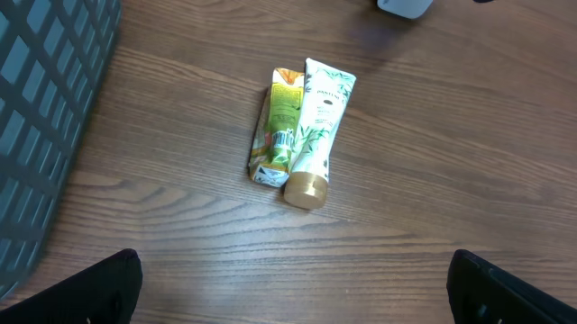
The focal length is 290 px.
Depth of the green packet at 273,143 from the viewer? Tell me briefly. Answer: It's 0.311 meters away.
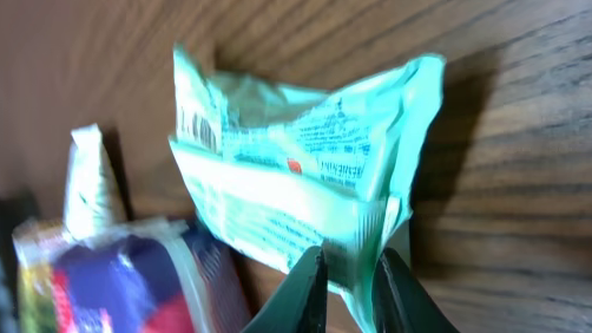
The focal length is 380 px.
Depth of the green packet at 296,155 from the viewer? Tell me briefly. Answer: It's 0.115 meters away.
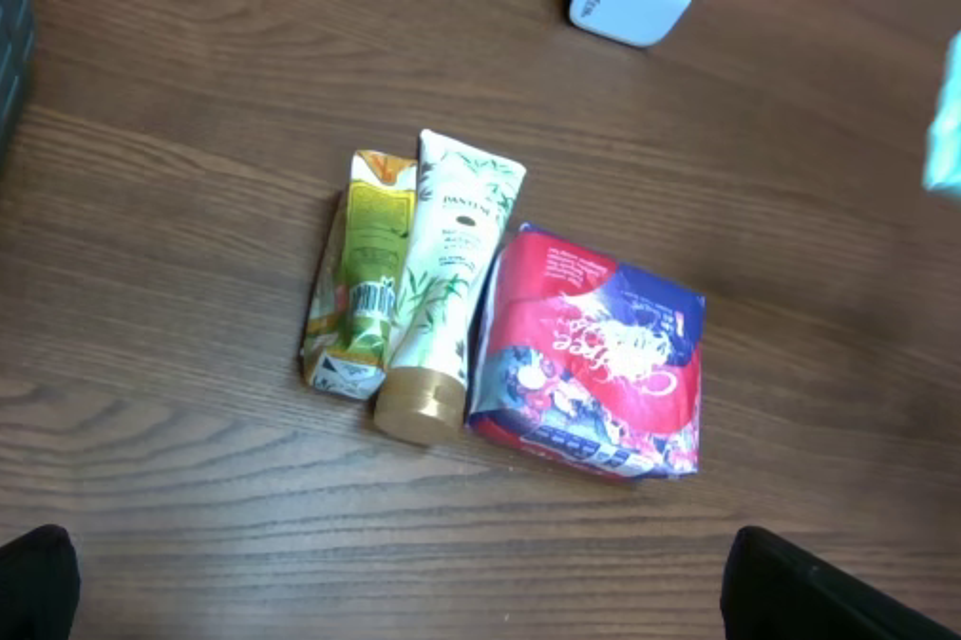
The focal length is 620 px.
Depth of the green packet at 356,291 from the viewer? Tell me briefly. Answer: It's 0.316 meters away.
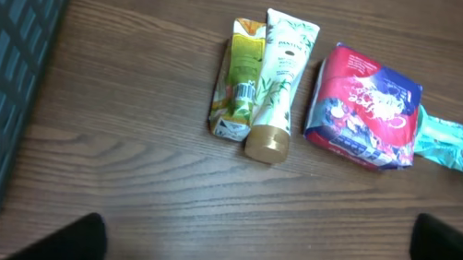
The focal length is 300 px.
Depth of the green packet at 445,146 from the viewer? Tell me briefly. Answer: It's 0.405 meters away.
